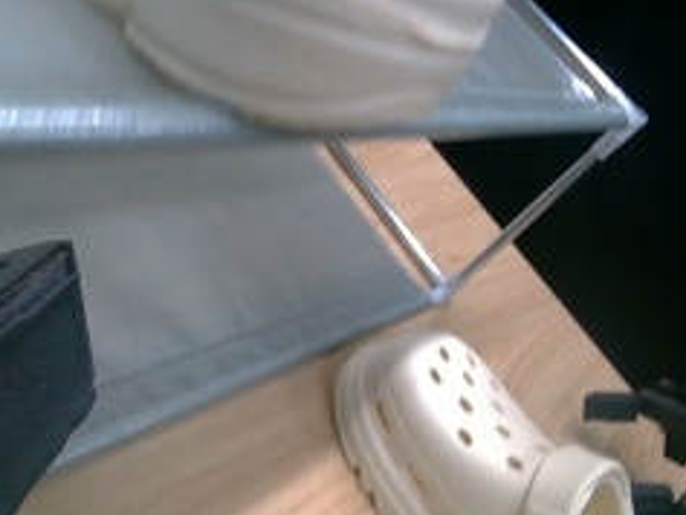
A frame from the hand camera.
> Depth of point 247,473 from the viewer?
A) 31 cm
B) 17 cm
A)
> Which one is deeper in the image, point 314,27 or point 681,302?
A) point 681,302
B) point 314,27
A)
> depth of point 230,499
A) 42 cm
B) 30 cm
B)
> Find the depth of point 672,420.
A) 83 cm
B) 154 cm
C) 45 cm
C)
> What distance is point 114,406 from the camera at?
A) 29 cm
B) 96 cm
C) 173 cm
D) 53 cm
A)
